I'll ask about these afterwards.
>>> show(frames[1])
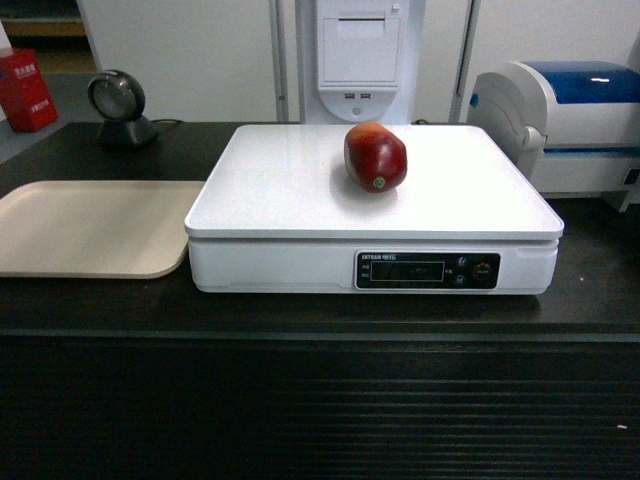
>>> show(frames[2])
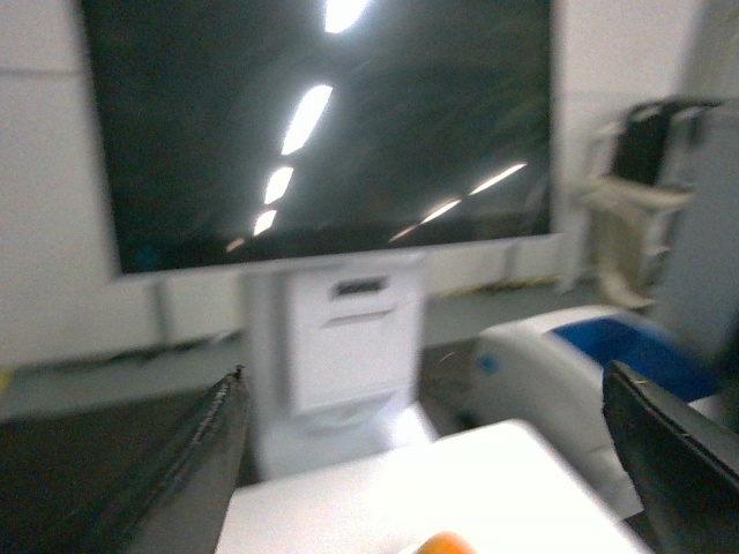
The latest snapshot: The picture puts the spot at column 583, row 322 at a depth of 56.7 cm.
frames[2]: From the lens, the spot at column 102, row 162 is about 27.7 cm away.
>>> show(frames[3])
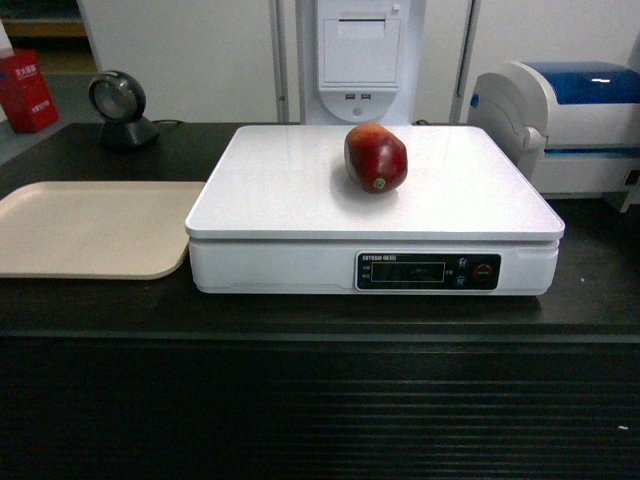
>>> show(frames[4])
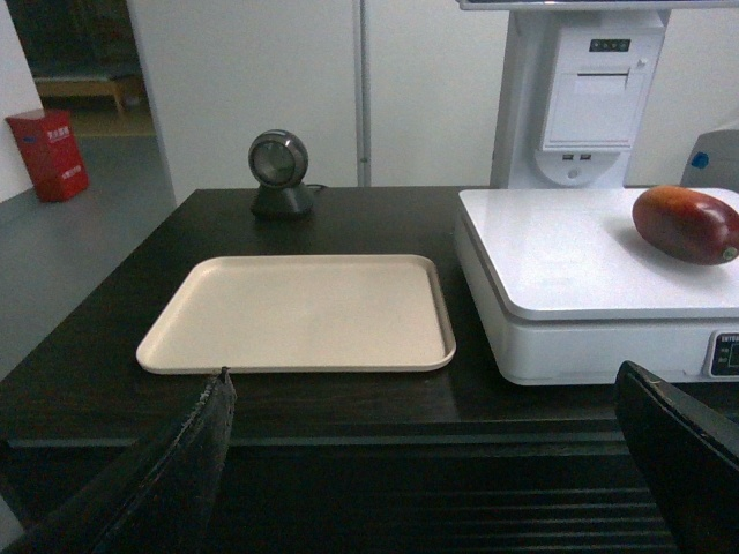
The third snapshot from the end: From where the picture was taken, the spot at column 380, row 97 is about 34.2 cm away.
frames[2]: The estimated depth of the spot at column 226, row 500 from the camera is 8.9 cm.
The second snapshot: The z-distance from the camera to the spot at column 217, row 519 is 8.5 cm.
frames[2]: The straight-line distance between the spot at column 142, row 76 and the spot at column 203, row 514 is 28.2 cm.
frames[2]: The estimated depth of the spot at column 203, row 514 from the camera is 8.0 cm.
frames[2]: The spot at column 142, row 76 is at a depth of 27.8 cm.
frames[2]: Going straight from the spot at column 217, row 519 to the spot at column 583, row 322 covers 55.6 cm.
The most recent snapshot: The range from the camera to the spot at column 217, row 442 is 9.1 cm.
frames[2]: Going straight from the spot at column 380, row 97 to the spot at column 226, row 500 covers 31.3 cm.
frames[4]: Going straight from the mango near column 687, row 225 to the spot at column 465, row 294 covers 22.5 cm.
